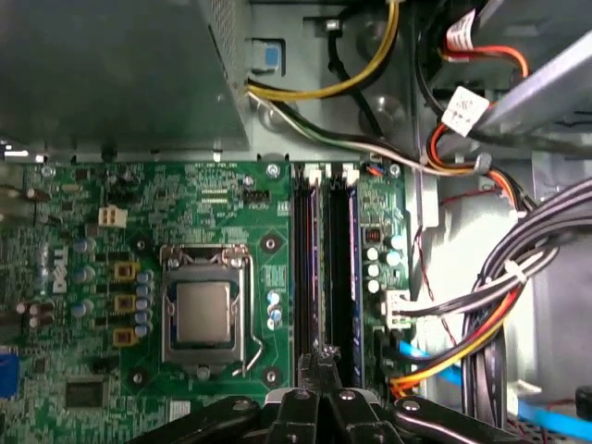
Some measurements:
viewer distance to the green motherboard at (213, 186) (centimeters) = 21.7
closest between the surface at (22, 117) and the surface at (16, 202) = surface at (22, 117)
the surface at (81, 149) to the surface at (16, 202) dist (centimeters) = 4.7
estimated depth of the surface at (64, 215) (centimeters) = 21.3
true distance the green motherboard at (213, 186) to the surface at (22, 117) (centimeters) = 9.7
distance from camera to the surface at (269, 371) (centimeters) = 20.7
